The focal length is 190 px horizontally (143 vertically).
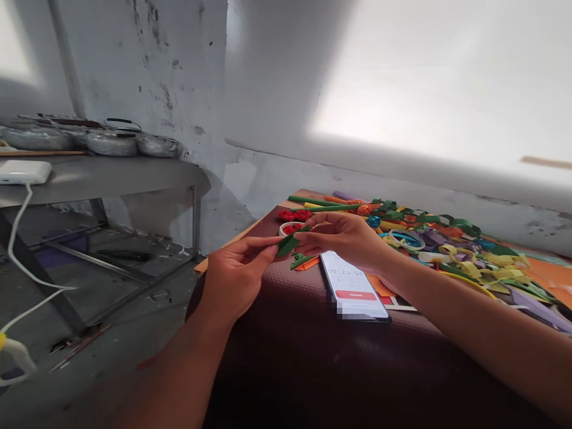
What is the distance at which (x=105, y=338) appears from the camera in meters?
0.84

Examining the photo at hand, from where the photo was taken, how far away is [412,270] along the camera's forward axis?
20.9 cm

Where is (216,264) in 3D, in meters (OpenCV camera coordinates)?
(-0.078, 0.075, 0.219)

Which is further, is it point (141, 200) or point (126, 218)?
point (126, 218)

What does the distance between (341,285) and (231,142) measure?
0.81 meters

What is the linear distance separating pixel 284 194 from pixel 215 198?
1.273 feet

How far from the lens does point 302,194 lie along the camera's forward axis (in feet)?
2.37

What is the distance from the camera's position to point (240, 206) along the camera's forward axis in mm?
977

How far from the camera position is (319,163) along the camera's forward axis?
738 mm

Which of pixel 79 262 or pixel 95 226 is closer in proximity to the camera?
pixel 79 262

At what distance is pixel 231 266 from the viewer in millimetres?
218

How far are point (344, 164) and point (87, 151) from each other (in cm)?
93.1

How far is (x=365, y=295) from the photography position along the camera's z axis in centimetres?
27.7

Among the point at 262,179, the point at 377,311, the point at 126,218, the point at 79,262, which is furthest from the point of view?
the point at 126,218

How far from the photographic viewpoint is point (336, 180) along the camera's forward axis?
750 mm

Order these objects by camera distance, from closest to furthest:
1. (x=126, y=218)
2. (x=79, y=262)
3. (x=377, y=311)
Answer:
(x=377, y=311) < (x=79, y=262) < (x=126, y=218)

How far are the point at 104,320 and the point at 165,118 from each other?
121.3 centimetres

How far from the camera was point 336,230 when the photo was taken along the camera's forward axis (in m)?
0.26

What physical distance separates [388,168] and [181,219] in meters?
1.17

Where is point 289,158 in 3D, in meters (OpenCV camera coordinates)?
(0.016, -0.302, 0.762)

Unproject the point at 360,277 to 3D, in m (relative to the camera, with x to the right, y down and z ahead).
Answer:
(0.126, 0.139, 0.315)

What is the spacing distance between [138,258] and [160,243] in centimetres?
18.2
